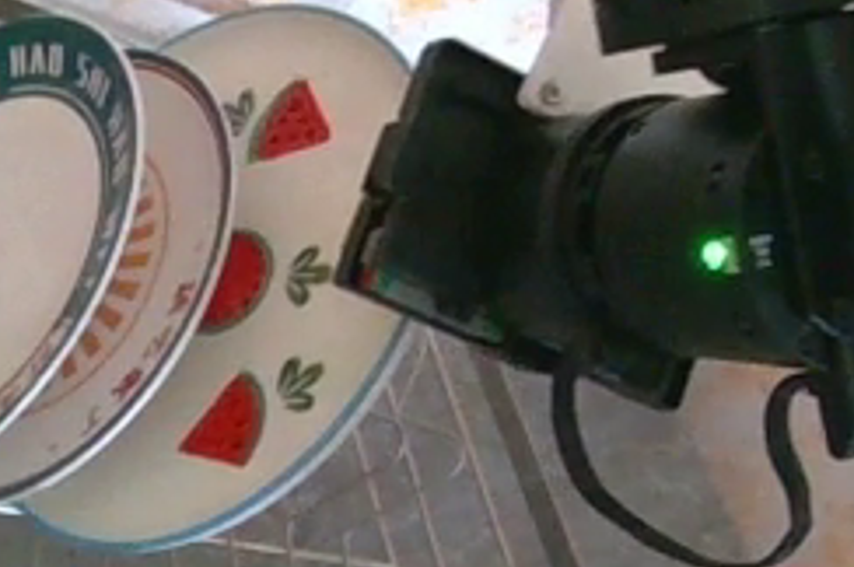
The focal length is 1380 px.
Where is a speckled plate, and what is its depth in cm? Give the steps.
Pixel: (134, 334)
Edges: (12, 494), (210, 96)
Apparent span = √((210 - 12)² + (494 - 96)²) = 445 px
Physical span ≈ 14.7 cm
Depth = focal length · physical span / apparent span = 1380 · 14.7 / 445 = 45.6 cm
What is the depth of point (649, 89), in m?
0.323
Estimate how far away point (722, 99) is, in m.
0.274
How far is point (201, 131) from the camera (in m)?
0.461
